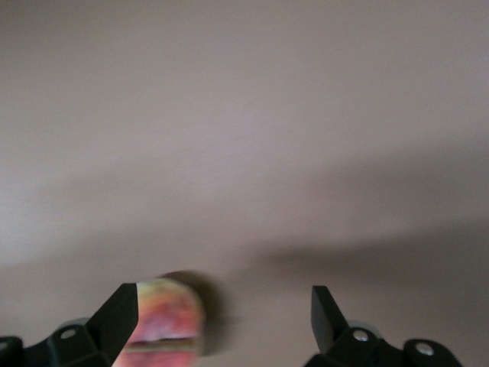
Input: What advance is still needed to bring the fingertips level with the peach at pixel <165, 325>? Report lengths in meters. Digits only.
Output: 0.051
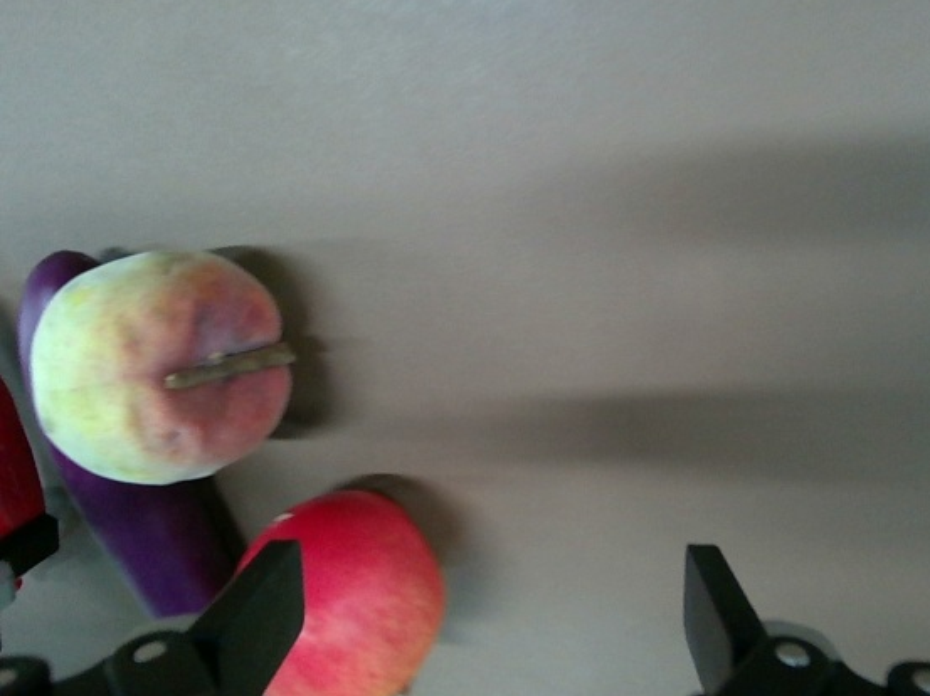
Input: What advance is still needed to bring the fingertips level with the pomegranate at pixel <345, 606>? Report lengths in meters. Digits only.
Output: 0.049
